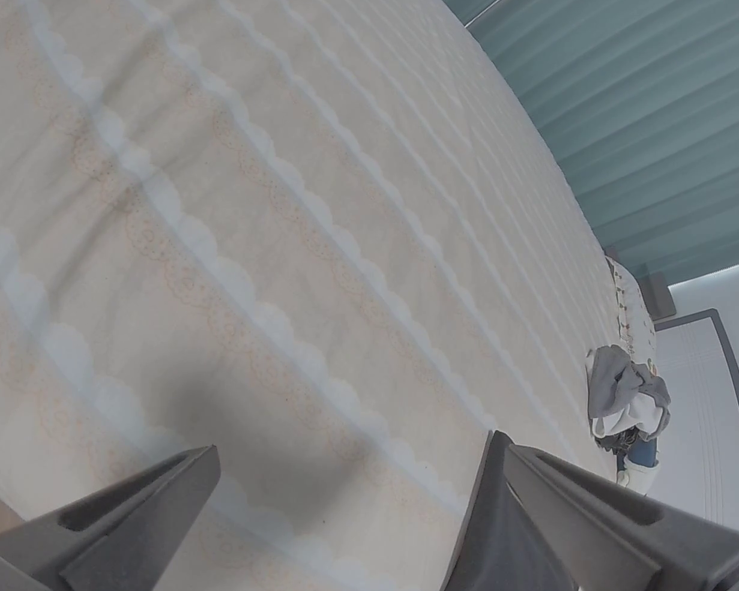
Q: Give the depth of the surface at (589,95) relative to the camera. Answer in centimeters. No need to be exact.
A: 107 cm
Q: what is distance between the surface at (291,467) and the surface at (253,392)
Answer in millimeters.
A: 42 mm
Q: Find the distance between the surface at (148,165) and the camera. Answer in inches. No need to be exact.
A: 5 in
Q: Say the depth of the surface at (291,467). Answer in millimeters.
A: 136 mm
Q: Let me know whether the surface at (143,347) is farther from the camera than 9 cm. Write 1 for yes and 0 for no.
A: 1
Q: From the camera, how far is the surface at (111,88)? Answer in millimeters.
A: 120 mm
